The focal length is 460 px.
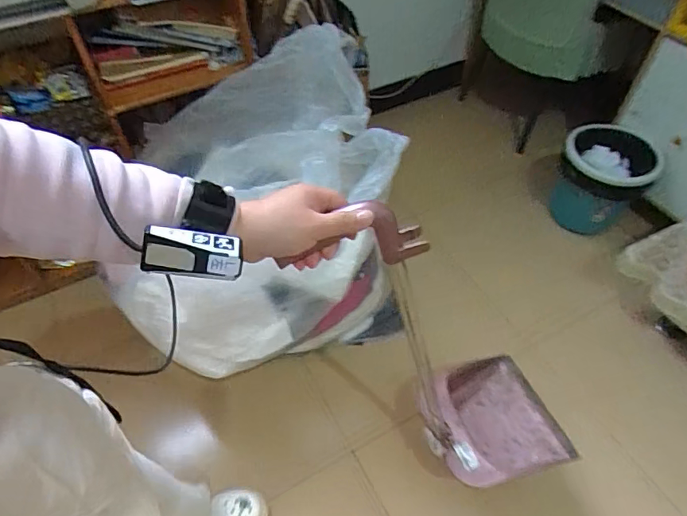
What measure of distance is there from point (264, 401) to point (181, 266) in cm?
101.0

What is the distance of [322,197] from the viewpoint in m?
0.423

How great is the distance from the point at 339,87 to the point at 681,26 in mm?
1073

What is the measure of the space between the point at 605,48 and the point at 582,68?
0.091m

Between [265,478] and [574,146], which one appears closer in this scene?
[265,478]

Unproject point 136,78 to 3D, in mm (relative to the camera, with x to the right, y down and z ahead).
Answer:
(-545, -472, 1219)

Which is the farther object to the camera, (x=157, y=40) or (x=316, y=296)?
(x=157, y=40)

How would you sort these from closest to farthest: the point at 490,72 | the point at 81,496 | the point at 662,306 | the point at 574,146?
the point at 81,496, the point at 662,306, the point at 574,146, the point at 490,72

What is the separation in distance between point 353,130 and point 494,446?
28.97 inches

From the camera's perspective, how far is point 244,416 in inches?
48.71

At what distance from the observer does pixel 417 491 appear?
3.797ft

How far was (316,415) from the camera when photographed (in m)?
1.243

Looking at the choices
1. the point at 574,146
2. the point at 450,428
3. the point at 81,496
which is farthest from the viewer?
the point at 574,146

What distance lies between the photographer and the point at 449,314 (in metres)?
1.510

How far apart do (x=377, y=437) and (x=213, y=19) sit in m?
1.122

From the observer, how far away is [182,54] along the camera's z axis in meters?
1.194

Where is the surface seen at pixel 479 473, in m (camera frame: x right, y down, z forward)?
(0.267, 0.422, 0.908)

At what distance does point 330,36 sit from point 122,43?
572 millimetres

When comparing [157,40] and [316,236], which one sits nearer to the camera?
[316,236]

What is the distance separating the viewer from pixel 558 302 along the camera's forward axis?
1422 millimetres

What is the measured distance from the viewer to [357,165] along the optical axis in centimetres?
90.7

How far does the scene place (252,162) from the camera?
927 mm

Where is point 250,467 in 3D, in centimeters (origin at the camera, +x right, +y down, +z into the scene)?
(-23.5, 53.0, 117.7)
